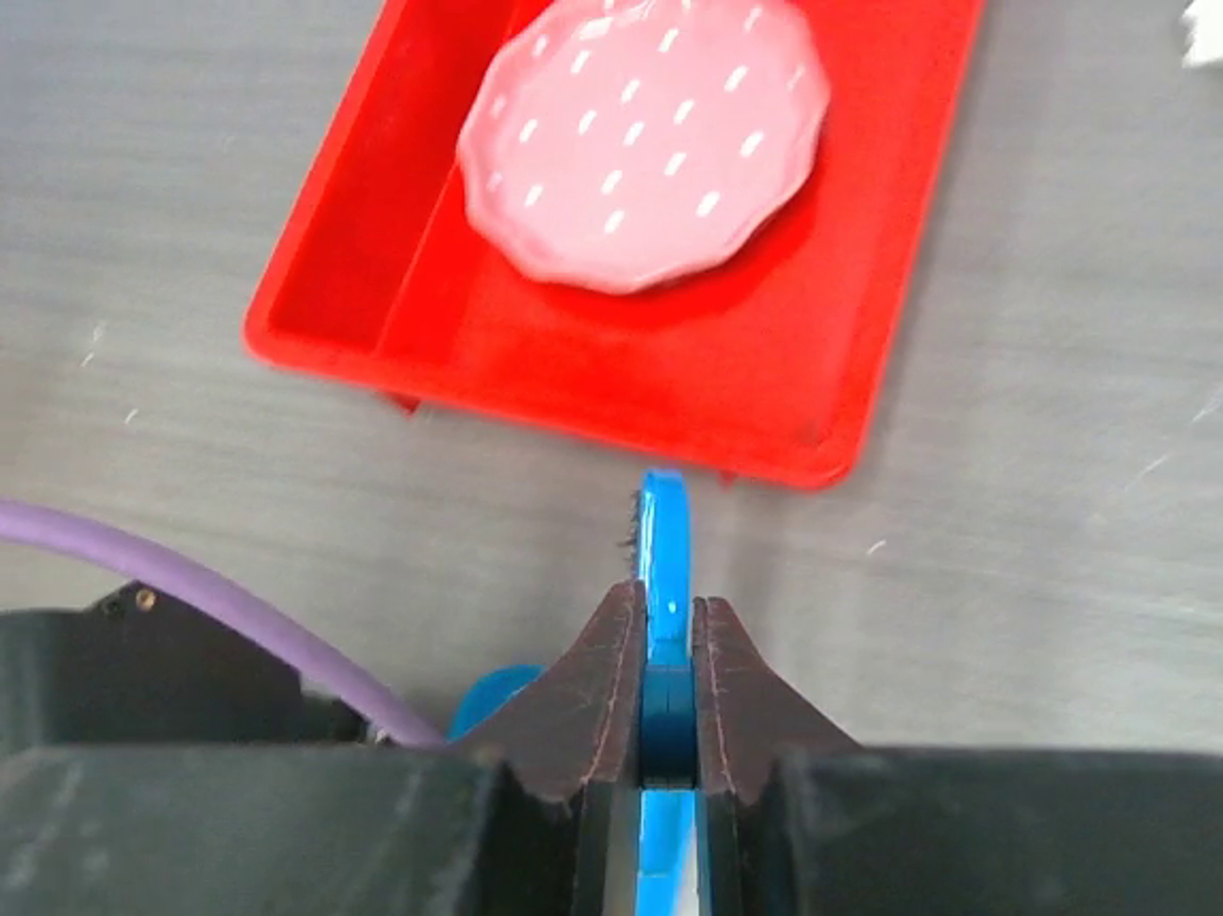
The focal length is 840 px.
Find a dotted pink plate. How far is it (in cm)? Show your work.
Location: (636, 133)
Edge pixels: (459, 146), (814, 146)
Size in the image = 814 - 459 = 355 px
True size ≈ 19.2 cm
Depth = focal length × true size / size in the image = 840 × 19.2 / 355 = 45.4 cm
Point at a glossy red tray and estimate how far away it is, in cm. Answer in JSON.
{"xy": [740, 371], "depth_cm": 41.5}
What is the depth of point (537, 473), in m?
0.424
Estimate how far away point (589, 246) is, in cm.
43.7
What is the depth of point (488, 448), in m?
0.434
